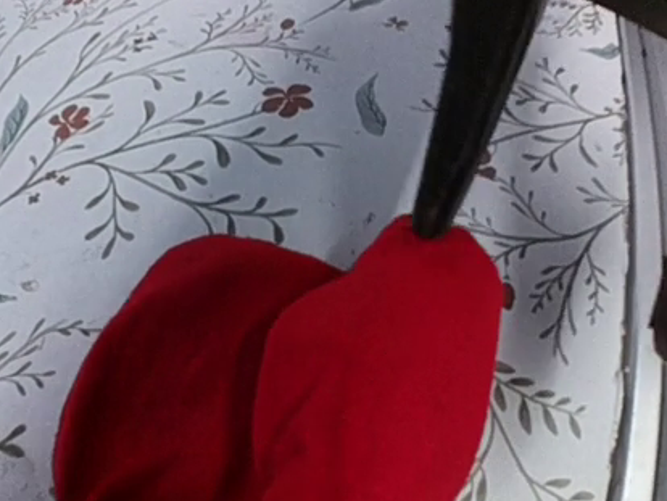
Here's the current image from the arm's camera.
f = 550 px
Point 455,200 lies at roughly 3.6 inches from the camera.
The real-world distance between point 76,329 and point 648,39 is approximately 11.4 inches.
Going straight from point 142,139 to point 405,498 covers 5.3 inches.
Checking point 26,12 against point 648,39, the farther from the camera turns out to be point 648,39.
